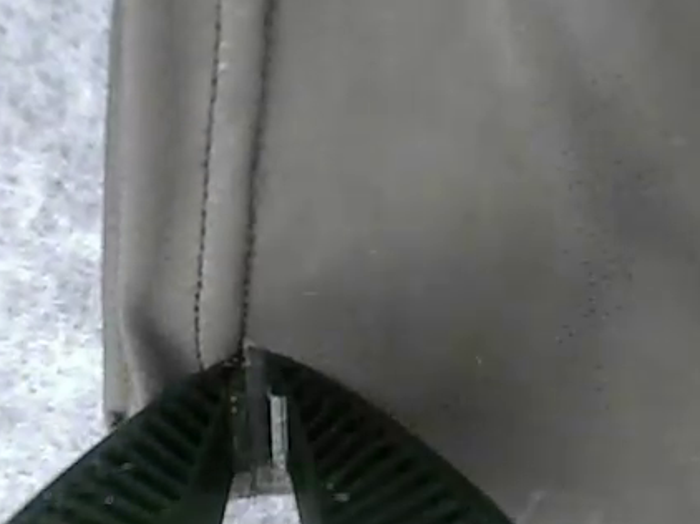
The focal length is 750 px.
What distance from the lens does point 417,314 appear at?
11.9 cm

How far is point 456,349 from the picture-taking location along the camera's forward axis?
12.1cm

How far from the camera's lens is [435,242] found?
0.376 feet

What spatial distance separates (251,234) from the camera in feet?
0.365

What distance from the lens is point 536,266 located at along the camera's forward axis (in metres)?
0.117

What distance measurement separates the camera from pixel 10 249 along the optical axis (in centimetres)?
11.3

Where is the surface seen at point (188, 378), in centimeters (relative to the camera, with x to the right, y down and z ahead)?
(-2.4, 1.8, 11.3)

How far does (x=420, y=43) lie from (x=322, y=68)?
1.4 cm

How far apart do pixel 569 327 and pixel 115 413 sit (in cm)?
7.5

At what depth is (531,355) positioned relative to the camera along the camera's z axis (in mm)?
122

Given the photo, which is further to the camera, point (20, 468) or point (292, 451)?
point (20, 468)

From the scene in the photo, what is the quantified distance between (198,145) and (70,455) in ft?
0.196

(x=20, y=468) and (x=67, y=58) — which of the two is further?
(x=20, y=468)

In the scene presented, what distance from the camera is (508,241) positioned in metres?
0.115

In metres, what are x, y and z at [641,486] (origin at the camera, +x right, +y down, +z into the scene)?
(0.048, 0.038, 0.131)

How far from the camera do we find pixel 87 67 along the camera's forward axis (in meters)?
0.104

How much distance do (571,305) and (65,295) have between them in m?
0.079

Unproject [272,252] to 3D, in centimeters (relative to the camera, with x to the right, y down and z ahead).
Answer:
(-1.2, -0.1, 11.3)

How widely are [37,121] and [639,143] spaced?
0.284 ft
